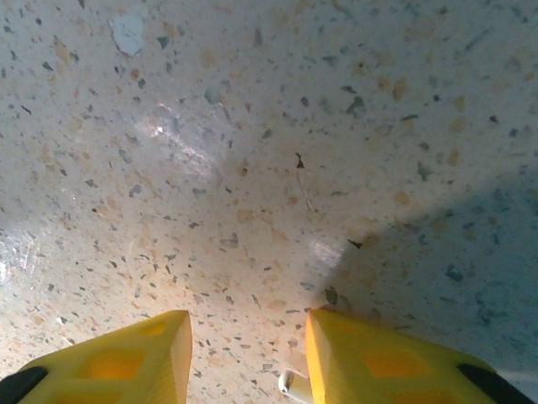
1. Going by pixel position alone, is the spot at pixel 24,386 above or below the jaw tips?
below
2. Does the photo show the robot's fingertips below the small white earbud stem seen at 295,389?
no
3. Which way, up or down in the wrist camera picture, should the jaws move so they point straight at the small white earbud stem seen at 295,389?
down
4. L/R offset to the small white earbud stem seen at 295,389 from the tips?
right: 1.4 centimetres
